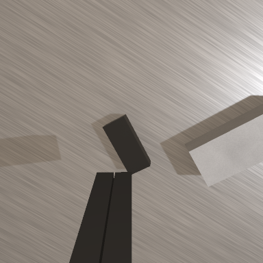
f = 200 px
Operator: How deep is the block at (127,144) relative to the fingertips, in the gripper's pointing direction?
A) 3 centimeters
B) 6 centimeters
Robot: B)
